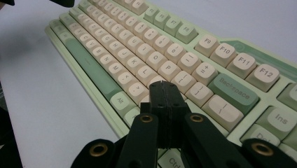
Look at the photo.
estimated width of the Backspace key at (233,92)	2 centimetres
